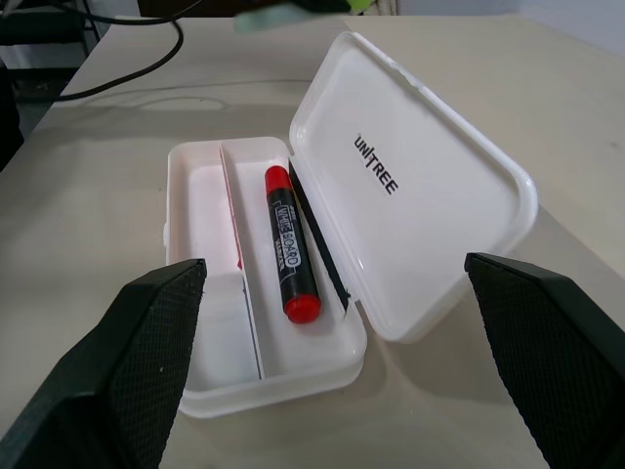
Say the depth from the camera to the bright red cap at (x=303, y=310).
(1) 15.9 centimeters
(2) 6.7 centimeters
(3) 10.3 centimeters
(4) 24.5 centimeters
1
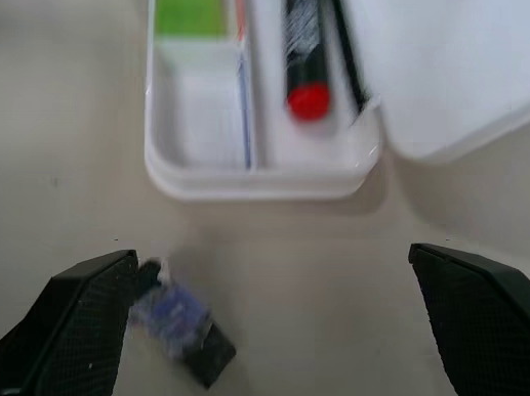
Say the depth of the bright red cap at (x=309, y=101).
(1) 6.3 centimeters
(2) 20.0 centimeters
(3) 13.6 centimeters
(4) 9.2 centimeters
3
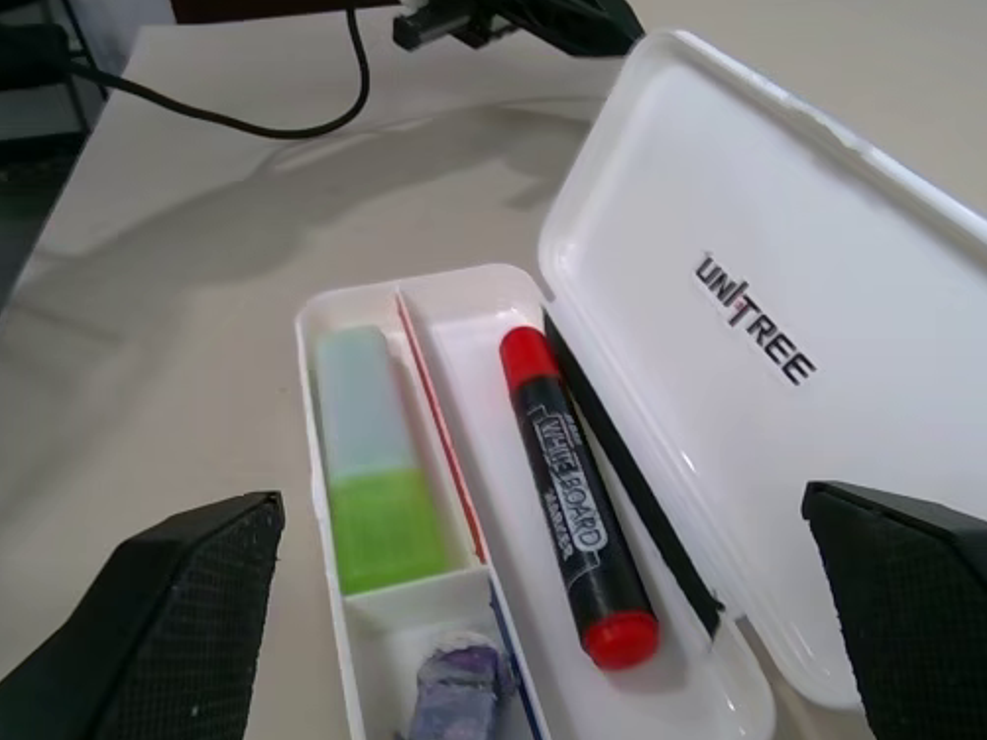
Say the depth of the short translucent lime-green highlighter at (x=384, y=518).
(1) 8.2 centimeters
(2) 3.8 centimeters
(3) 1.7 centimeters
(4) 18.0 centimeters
4
